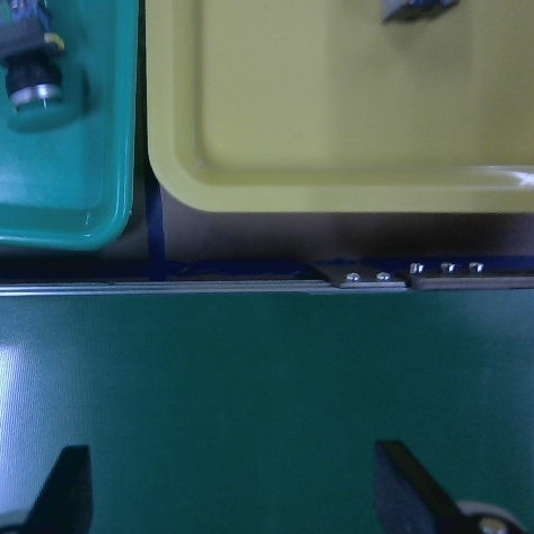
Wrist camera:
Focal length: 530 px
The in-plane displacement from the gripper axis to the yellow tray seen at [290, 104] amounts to 0.044 meters to the right and 0.136 meters up.
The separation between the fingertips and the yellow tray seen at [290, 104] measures 0.210 meters.
